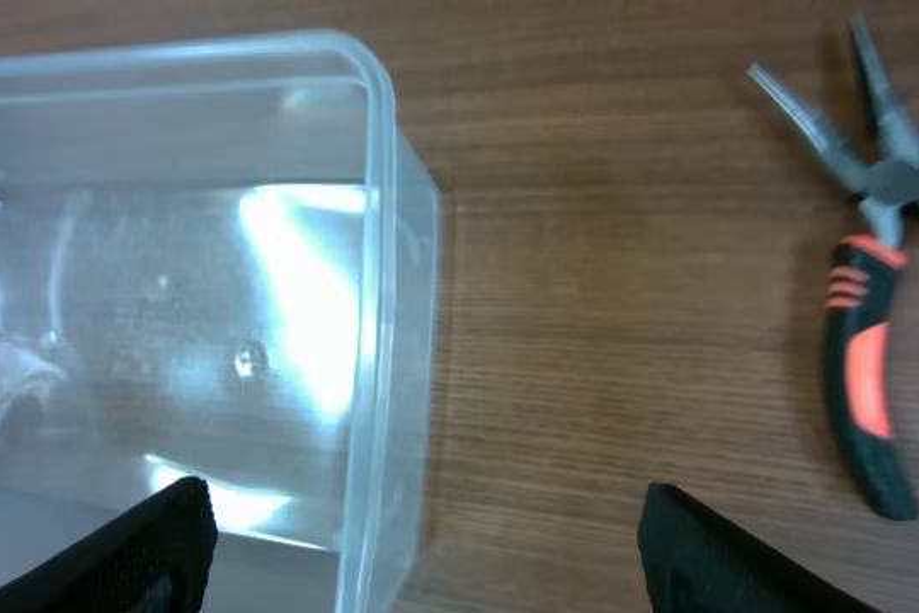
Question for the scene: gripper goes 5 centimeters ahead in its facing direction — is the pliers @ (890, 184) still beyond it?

yes

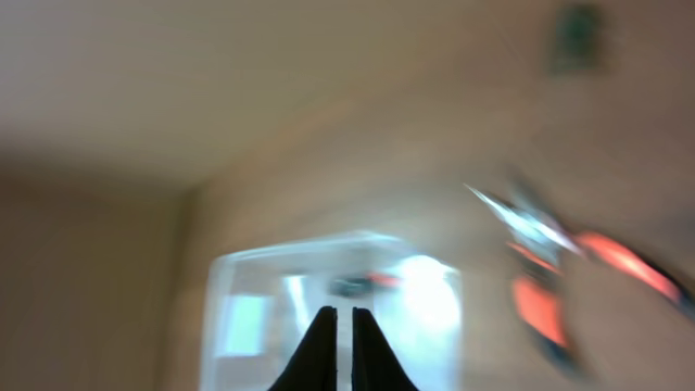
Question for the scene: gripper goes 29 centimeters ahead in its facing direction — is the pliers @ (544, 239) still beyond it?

no

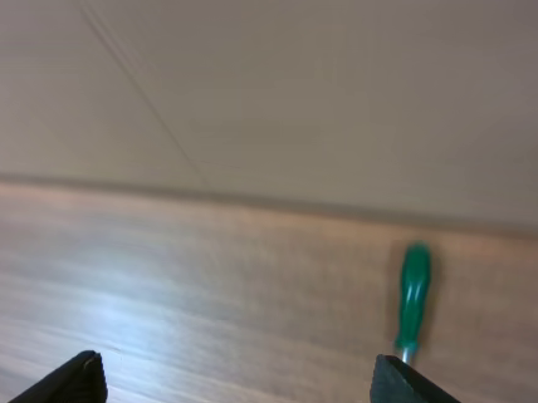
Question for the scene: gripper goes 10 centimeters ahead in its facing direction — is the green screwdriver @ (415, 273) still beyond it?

yes

